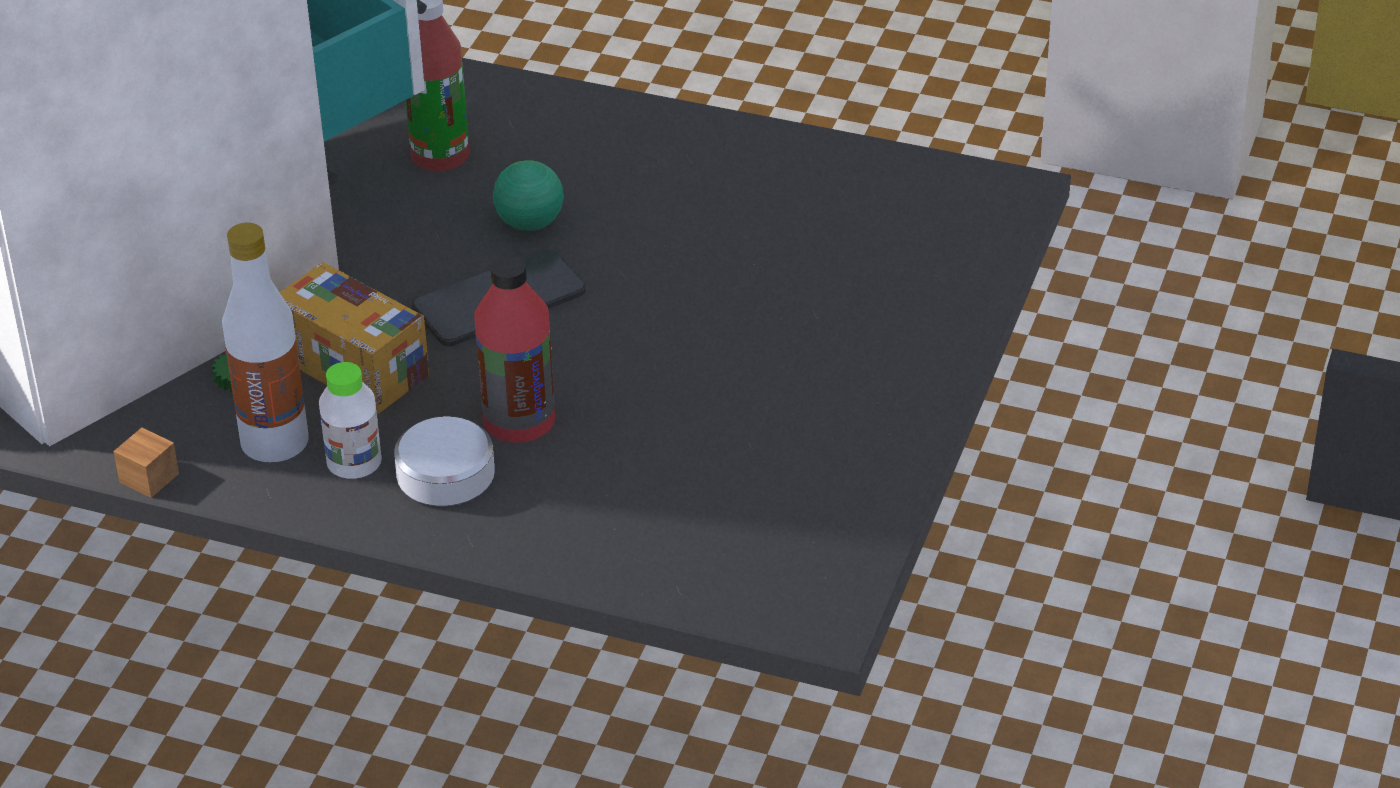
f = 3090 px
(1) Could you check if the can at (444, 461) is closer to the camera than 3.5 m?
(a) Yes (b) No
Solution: a
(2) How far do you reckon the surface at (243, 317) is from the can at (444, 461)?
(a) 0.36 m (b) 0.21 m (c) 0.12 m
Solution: b
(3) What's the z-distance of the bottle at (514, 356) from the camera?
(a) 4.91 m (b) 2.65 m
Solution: b
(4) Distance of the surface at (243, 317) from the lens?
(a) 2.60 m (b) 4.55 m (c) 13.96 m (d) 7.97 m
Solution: a
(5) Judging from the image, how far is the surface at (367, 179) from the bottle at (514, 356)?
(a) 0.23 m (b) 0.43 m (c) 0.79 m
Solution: b
